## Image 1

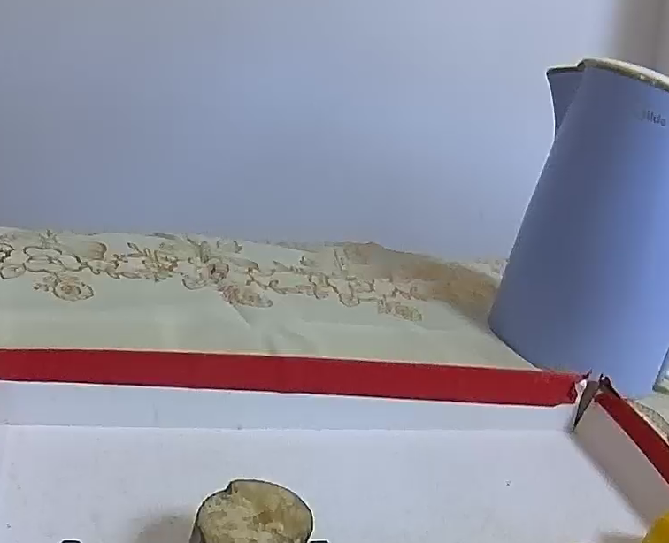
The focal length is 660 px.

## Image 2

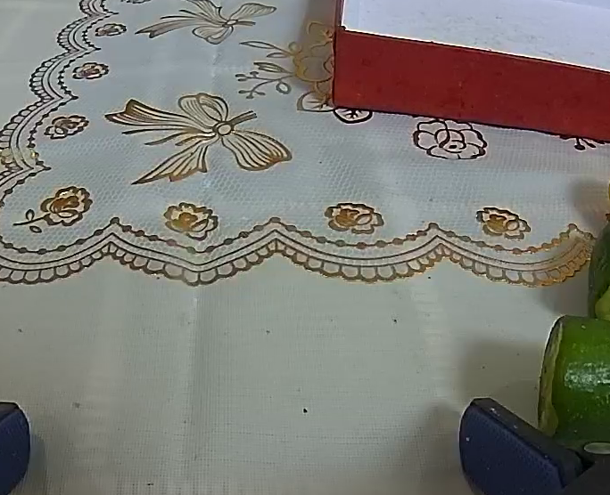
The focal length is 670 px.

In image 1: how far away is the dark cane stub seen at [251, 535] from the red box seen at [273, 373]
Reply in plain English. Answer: Roughly 11.3 cm in a straight line.
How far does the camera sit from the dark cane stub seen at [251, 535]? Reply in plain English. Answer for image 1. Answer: Somewhere near 17.8 cm.
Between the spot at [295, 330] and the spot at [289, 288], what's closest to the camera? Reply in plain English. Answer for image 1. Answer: The spot at [295, 330] is nearer the lens.
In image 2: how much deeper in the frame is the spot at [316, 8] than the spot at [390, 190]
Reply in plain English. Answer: 13.2 cm behind.
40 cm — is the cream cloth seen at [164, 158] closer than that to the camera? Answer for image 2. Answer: Yes
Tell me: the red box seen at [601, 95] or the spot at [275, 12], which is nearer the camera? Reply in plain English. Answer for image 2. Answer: The red box seen at [601, 95] is the nearer one.
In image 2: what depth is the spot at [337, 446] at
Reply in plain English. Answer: The camera is 15.3 cm from the spot at [337, 446].
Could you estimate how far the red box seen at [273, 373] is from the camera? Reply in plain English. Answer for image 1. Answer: The red box seen at [273, 373] sits about 28.6 cm away.
